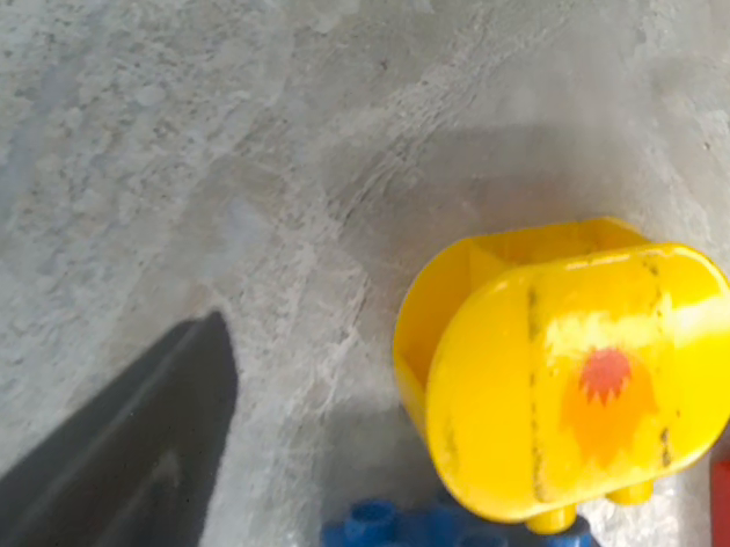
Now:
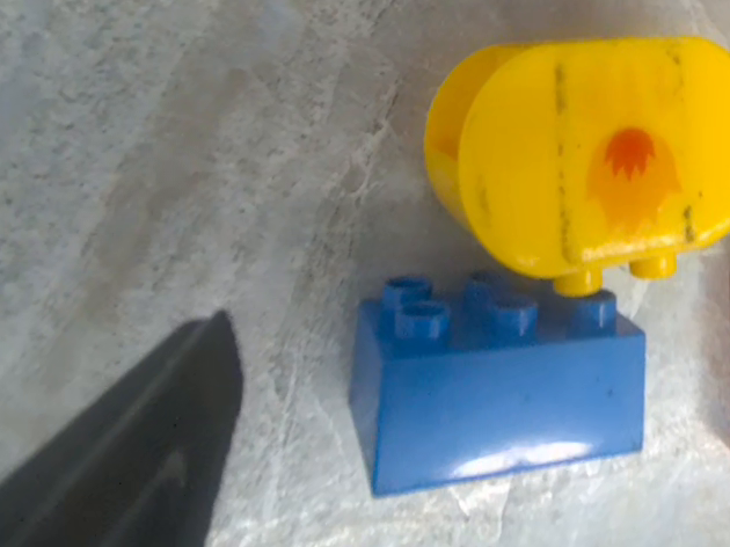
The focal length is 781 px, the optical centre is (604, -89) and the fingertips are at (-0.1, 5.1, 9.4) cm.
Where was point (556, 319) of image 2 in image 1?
out of view
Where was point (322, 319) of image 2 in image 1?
out of view
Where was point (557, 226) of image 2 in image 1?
[529, 464]
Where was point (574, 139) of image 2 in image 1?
[546, 367]
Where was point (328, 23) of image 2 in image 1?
[294, 228]
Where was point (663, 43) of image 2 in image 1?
[640, 254]
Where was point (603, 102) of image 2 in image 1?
[577, 325]
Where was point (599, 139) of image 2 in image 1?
[573, 365]
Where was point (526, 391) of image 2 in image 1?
out of view
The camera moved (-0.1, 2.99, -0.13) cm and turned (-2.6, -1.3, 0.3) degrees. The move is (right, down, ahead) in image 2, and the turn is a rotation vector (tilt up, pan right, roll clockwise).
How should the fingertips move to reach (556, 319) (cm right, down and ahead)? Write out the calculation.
Same point in image 1: out of view, so can't triangulate
Estimated depth ≈ 14.4 cm
Right of the camera ≈ -0.9 cm
Down from the camera ≈ 7.0 cm
From the fingertips = (right, down, depth) - fingertips = (-0.9, 7.0, 14.4) - (-0.1, 5.1, 9.4) = (-0.8, 1.9, 5.0) cm
Between the fingers? no
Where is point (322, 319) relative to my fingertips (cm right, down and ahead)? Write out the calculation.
Same point in image 1: out of view, so can't triangulate
Estimated depth ≈ 15.1 cm
Right of the camera ≈ -5.4 cm
Down from the camera ≈ 7.4 cm
From the fingertips = (right, down, depth) - fingertips = (-5.4, 7.4, 15.1) - (-0.1, 5.1, 9.4) = (-5.3, 2.3, 5.7) cm
Between the fingers? no
